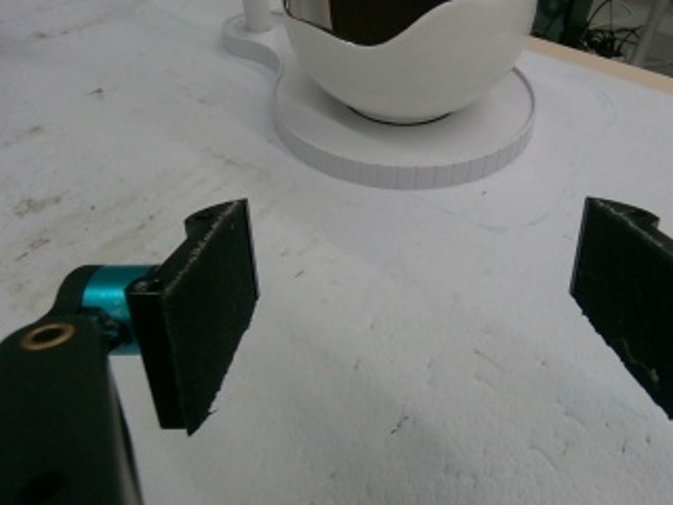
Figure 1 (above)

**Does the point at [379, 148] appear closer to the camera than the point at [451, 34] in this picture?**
No

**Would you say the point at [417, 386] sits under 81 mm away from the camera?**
No

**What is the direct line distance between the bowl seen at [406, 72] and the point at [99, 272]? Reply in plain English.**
Looks like 171 mm.

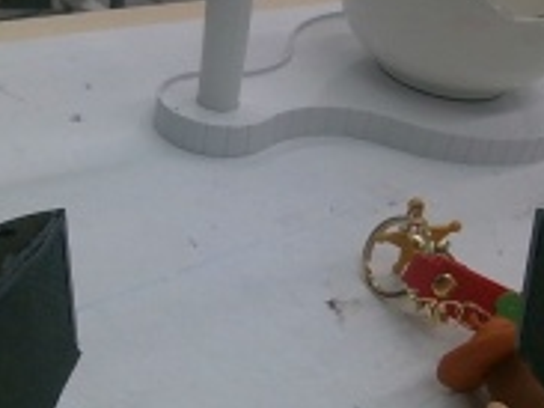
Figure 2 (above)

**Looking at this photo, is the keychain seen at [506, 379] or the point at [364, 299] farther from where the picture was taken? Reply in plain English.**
The point at [364, 299] is further.

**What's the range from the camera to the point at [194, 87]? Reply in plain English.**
The depth is 318 mm.

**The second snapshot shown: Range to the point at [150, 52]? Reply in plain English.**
Estimated at 373 mm.

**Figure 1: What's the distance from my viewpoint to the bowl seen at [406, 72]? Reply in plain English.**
Around 214 mm.

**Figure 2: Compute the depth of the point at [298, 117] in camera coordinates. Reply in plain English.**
Around 317 mm.

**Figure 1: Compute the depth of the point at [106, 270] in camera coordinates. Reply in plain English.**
I'd estimate 90 mm.

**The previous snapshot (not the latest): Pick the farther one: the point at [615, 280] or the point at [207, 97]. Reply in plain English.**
The point at [207, 97].

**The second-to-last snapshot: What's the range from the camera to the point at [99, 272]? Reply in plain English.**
The depth is 90 mm.

